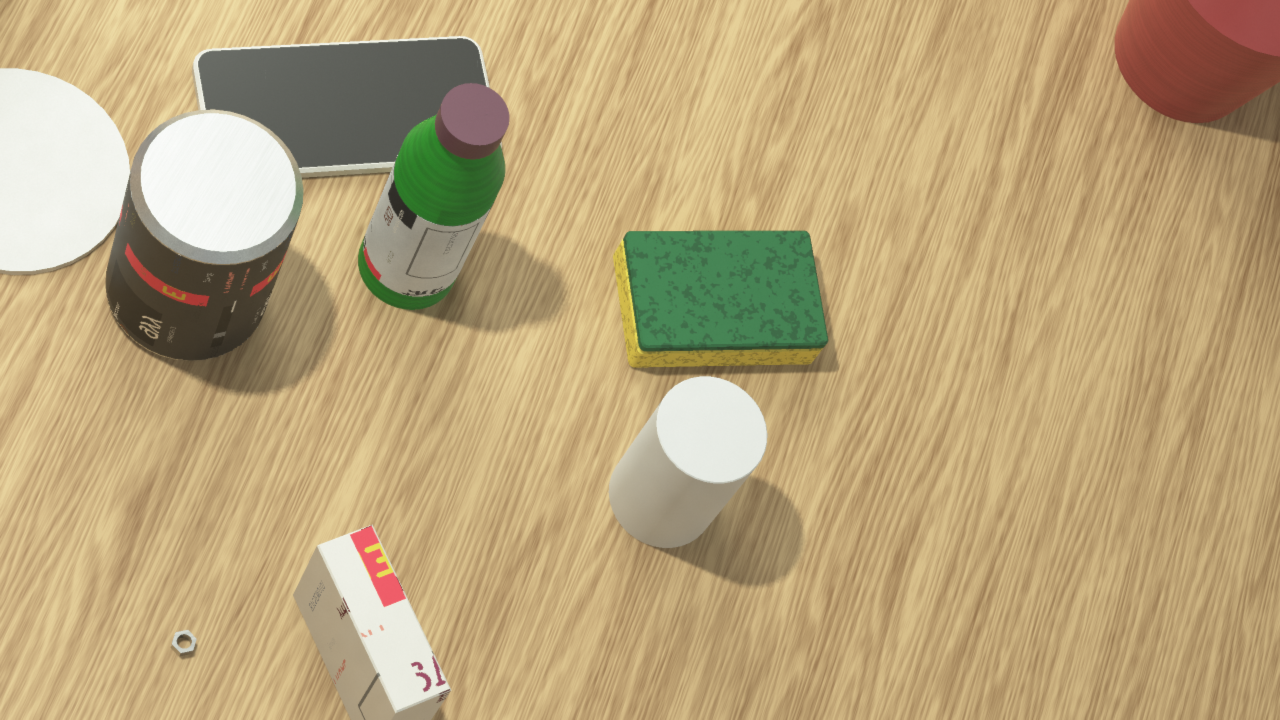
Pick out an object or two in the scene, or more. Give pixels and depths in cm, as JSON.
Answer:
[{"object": "sponge", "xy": [719, 298], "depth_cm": 136.9}, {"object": "phone", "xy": [338, 94], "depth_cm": 137.9}]

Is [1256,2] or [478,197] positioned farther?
[1256,2]

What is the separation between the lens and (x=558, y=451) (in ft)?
4.41

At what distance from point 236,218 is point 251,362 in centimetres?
11.4

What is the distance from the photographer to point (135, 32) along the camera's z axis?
1.37 m

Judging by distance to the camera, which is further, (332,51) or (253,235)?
(332,51)

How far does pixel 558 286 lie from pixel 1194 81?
35.2cm

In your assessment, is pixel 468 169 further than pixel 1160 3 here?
No

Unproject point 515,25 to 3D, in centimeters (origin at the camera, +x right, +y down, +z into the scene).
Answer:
(-6.2, -16.6, 143.1)

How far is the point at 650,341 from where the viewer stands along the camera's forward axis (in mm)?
1350

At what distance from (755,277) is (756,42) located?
149 millimetres

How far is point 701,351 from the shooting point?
53.68 inches

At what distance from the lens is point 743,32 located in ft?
4.81

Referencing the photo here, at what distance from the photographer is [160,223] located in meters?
1.21

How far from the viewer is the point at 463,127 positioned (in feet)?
4.02

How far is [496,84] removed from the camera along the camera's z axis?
1.41 meters

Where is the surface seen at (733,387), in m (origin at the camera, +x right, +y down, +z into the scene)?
(0.042, 0.012, 1.286)

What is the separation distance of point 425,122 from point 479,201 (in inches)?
1.64
